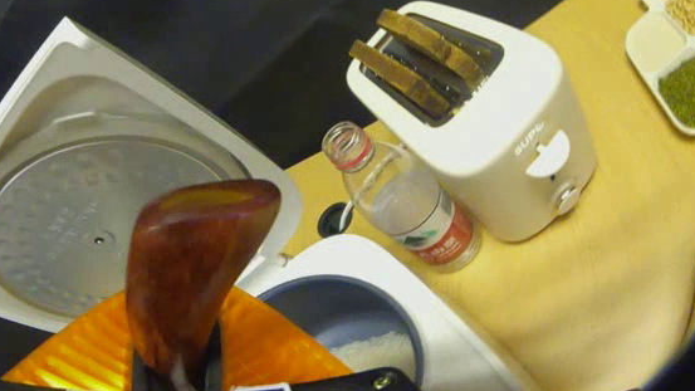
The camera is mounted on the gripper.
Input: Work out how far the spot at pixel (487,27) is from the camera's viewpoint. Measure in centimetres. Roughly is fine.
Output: Measured from the camera, the spot at pixel (487,27) is 31 cm away.
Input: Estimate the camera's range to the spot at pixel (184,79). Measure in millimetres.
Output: The distance from the camera to the spot at pixel (184,79) is 522 mm.
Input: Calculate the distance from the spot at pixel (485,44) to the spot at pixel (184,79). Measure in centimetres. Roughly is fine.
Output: Straight-line distance, the spot at pixel (485,44) to the spot at pixel (184,79): 42 cm.
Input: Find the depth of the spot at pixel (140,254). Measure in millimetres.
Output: The distance between the lens and the spot at pixel (140,254) is 75 mm.
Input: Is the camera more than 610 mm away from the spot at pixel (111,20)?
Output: no
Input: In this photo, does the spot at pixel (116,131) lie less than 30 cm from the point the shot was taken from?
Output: yes
